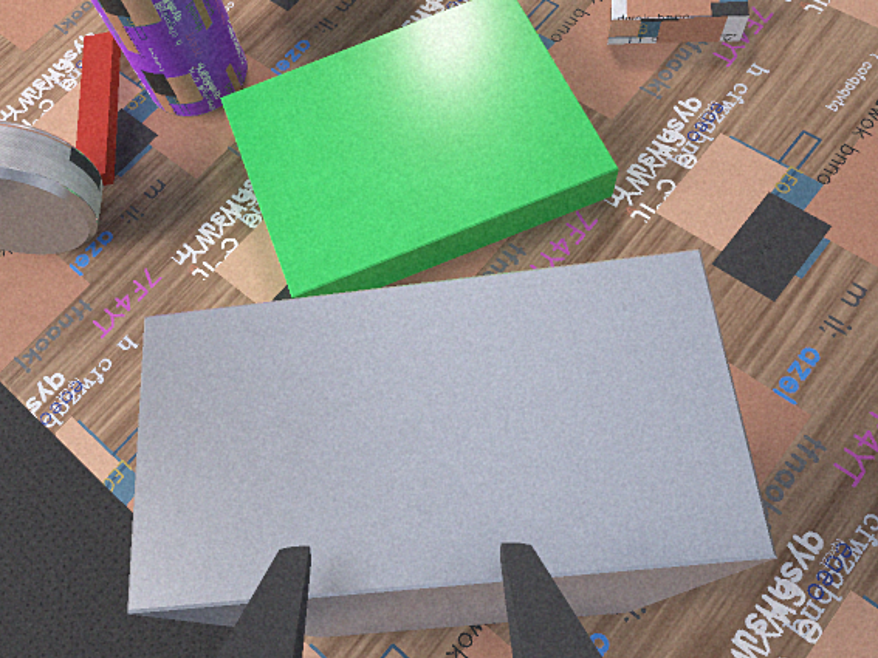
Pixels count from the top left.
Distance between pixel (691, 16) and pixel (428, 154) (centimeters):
18 cm
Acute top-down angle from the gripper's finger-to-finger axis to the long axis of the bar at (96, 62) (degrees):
85 deg
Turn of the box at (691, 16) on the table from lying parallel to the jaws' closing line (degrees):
6 deg
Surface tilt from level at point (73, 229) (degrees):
90 deg
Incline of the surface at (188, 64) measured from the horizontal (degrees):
90 deg
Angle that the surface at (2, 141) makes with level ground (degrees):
22 deg
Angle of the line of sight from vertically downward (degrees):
24 deg
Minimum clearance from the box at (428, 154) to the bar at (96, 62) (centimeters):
8 cm
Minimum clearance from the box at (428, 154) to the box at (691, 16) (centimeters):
4 cm
